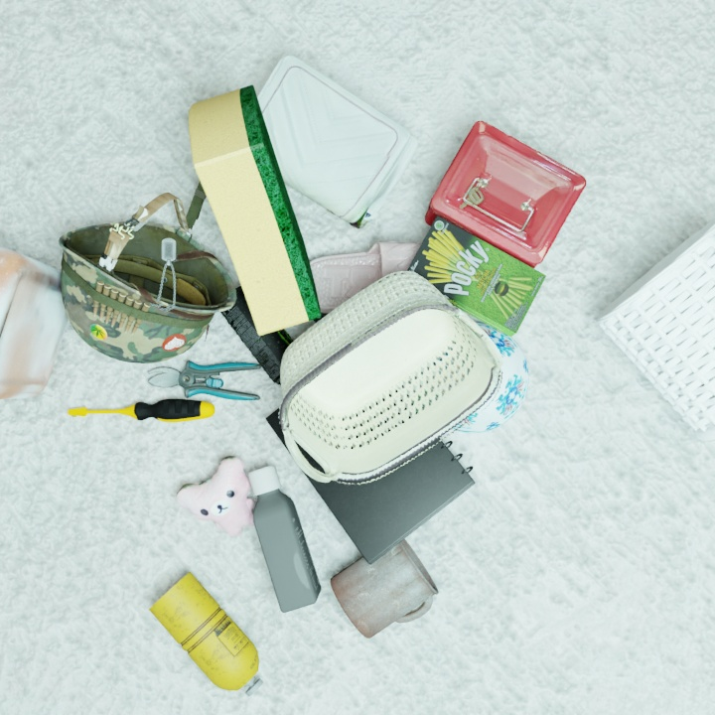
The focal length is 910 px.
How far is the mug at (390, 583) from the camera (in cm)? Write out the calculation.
Edges: (344, 613), (427, 571)
Physical size across the view ≈ 11.5 cm
Apparent size = √((427 − 344)² + (613 − 571)²) = 93 px
Distance from the camera = focal length × physical size / apparent size = 910 × 11.5 / 93 = 112.5 cm
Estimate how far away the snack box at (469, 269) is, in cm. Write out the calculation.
Edges: (420, 245), (531, 306)
Physical size across the view ≈ 15.1 cm
Apparent size = √((531 − 420)² + (306 − 245)²) = 127 px
Distance from the camera = focal length × physical size / apparent size = 910 × 15.1 / 127 = 108.2 cm
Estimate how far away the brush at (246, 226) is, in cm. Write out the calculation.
Edges: (214, 96), (288, 327)
Physical size across the view ≈ 28.1 cm
Apparent size = √((288 − 214)² + (327 − 96)²) = 243 px
Distance from the camera = focal length × physical size / apparent size = 910 × 28.1 / 243 = 105.2 cm
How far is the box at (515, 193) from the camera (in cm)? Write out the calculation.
Edges: (449, 166), (561, 228)
Physical size across the view ≈ 15.8 cm
Apparent size = √((561 − 449)² + (228 − 166)²) = 128 px
Distance from the camera = focal length × physical size / apparent size = 910 × 15.8 / 128 = 112.3 cm
